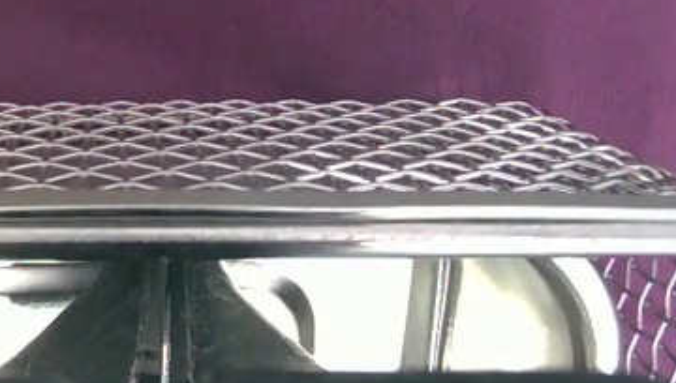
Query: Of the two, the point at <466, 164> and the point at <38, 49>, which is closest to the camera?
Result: the point at <466, 164>
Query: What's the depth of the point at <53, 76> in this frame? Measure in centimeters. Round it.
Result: 14 cm
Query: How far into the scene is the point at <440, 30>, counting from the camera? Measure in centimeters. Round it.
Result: 15 cm
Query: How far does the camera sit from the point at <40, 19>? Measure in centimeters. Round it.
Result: 13 cm
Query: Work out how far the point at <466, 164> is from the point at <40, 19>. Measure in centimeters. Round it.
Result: 8 cm
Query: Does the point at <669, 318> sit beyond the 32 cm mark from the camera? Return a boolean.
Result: false
